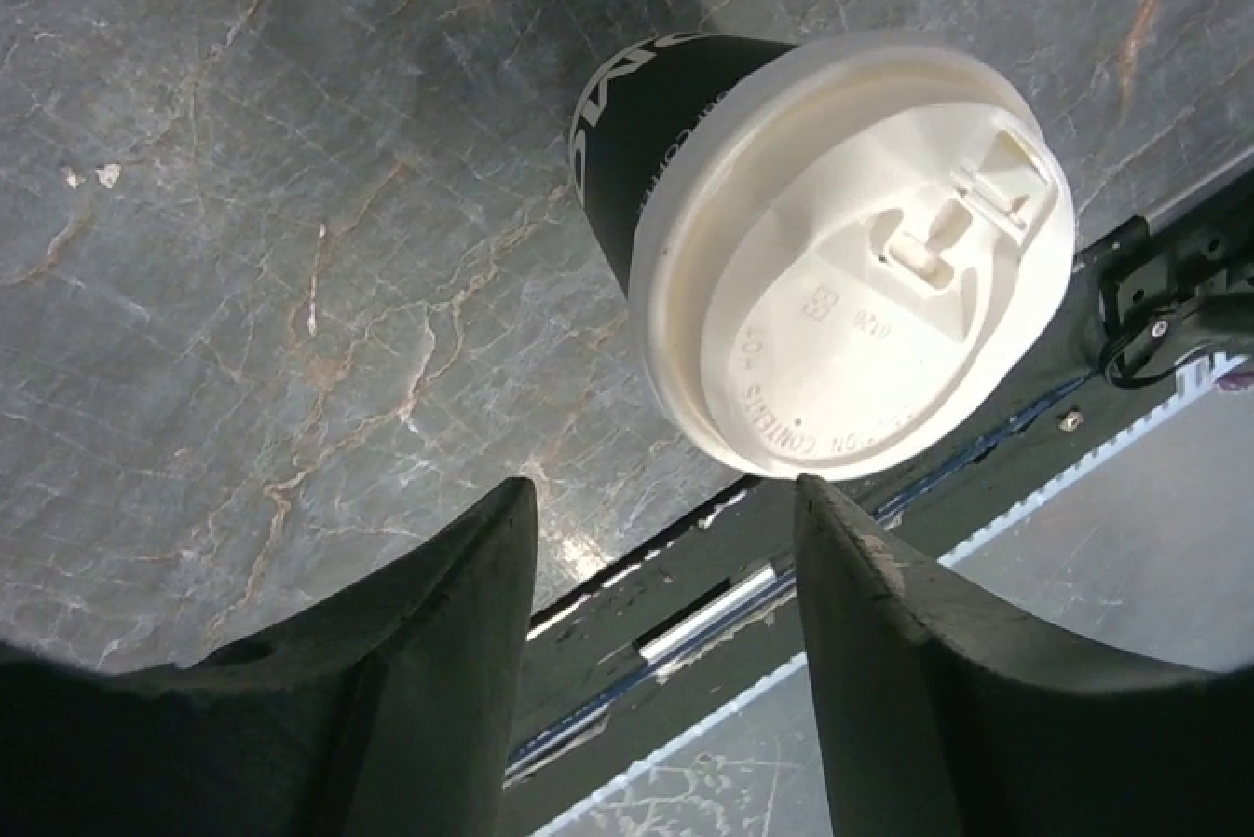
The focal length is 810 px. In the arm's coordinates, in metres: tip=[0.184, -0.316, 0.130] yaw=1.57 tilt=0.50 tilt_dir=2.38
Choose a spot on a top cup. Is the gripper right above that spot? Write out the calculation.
Top cup: at (820, 183)
Spot straight below the gripper: (524, 269)
Error right in the picture ≈ 0.027 m
Error up in the picture ≈ 0.055 m
Picture right, in the arm's axes = (cos(yaw), sin(yaw)) = (cos(1.57), sin(1.57)) = (0.001, 1.000)
Picture up, in the arm's axes = (-sin(yaw), cos(yaw)) = (-1.000, 0.001)
Move = error right × picture right + error up × picture up = 0.027 × (0.001, 1.000) + 0.055 × (-1.000, 0.001) = (-0.055, 0.027) m
Target = tip + move = (0.184, -0.316) + (-0.055, 0.027) = (0.129, -0.289) m
Distance to move = √((-0.055)² + 0.027²) = 0.061 m
Lined up (within 0.02 m)? 0.061 ≥ 0.02, so no
